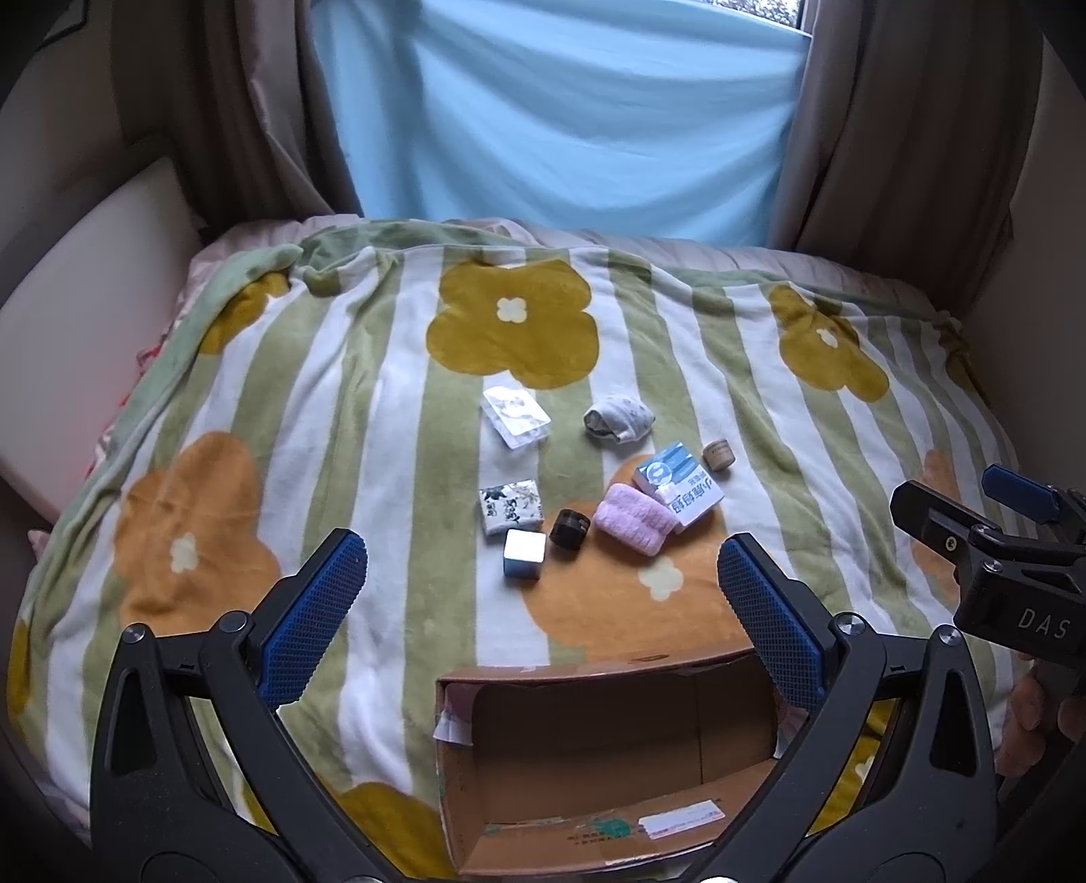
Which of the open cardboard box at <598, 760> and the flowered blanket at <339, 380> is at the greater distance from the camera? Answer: It's the flowered blanket.
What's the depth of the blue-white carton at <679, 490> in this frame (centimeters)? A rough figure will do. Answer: The camera is 46 centimeters from the blue-white carton at <679, 490>.
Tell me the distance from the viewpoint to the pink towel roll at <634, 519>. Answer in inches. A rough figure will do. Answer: The camera is 17 inches from the pink towel roll at <634, 519>.
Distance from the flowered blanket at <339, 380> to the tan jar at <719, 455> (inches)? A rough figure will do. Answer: Straight line: 20 inches.
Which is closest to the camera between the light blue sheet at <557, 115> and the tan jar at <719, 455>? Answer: I'd say the tan jar.
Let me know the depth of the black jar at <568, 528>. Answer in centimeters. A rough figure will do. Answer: It's roughly 44 centimeters from the lens.
